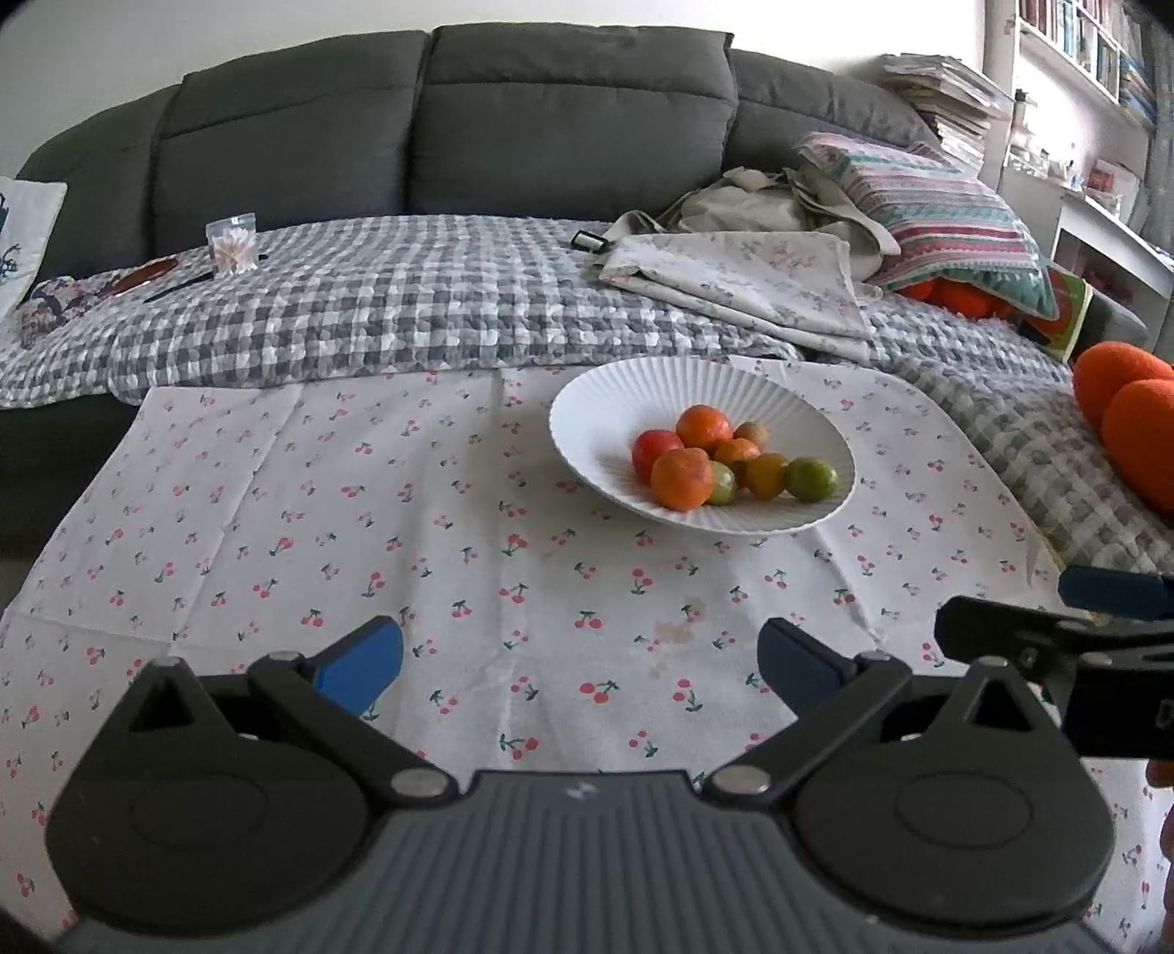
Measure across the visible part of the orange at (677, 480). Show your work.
Actual size ≈ 3.6 cm
Edges: (651, 484), (712, 475)
Apparent size = √((712 - 651)² + (484 - 475)²) = 62 px
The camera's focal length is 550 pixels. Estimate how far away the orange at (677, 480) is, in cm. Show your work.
Distance from the camera = focal length · actual size / apparent size = 550 · 3.6 / 62 = 31.9 cm
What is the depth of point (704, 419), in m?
0.38
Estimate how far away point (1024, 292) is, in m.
0.58
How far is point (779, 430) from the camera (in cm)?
40.5
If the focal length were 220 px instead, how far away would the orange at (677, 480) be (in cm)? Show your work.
Distance from the camera = focal length · actual size / apparent size = 220 · 3.6 / 62 = 12.8 cm
